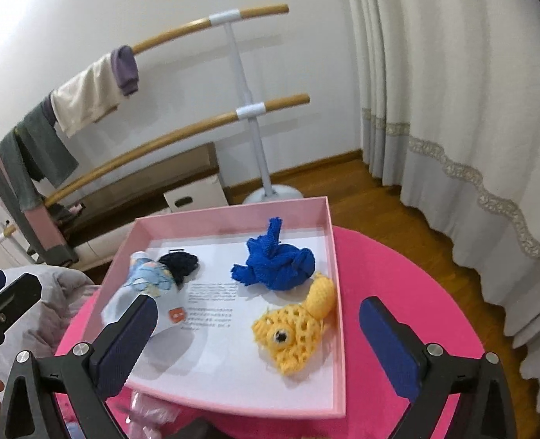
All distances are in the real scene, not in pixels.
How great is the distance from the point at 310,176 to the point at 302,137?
11.05 inches

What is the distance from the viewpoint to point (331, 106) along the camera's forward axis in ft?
4.743

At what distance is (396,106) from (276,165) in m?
0.902

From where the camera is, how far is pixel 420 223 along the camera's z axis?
119.2 cm

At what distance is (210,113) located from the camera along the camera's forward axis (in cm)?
127.9

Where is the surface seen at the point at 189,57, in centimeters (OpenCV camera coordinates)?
(-41.2, -86.5, 102.3)

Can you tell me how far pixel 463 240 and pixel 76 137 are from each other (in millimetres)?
2146

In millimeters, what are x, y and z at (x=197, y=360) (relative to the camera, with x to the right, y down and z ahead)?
(-74, 146, 212)

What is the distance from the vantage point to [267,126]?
4.731 feet

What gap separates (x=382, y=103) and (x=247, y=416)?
4.538 ft

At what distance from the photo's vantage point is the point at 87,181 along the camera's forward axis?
0.940 m

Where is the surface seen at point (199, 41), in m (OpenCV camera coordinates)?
(-0.351, -0.936, 0.975)

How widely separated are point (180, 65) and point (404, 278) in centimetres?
134.7

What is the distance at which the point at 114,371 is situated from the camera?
2.33 inches

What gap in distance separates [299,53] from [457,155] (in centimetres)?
99.9

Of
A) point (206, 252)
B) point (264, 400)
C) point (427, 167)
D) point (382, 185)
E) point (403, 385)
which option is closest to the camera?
point (403, 385)

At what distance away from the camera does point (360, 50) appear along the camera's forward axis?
1.050 meters

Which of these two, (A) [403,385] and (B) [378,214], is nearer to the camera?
(A) [403,385]

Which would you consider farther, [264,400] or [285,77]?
[285,77]

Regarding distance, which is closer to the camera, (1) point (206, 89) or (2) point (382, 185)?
(1) point (206, 89)

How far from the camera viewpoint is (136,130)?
46.98 inches

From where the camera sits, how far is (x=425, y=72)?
72.7cm

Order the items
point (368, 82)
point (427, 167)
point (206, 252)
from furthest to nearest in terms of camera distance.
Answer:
point (368, 82), point (427, 167), point (206, 252)
